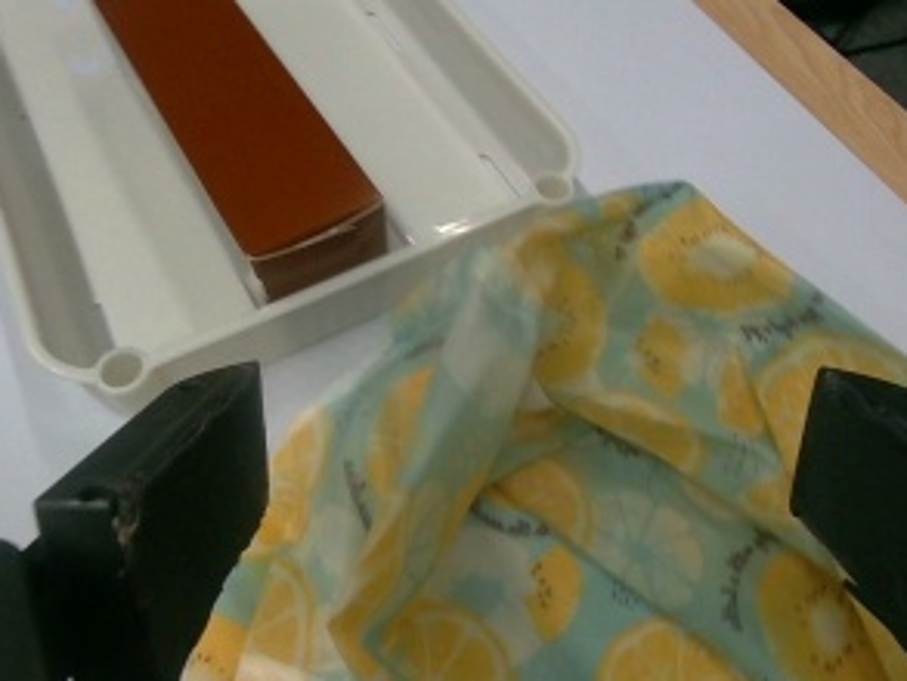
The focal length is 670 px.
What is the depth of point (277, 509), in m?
0.214
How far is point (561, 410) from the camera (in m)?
0.227
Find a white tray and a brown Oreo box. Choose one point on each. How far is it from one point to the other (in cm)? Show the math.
White tray: pixel (23, 264), depth ~ 22.9 cm
Brown Oreo box: pixel (233, 131), depth ~ 22.9 cm
Offset across the image ~ 8.6 cm
Depth offset = 22.9 - 22.9 = 0.0 cm
Distance = sqrt(offset across the image**2 + depth offset**2) = sqrt(8.6**2 + 0.0**2) = 8.6 cm
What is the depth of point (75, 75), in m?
0.314
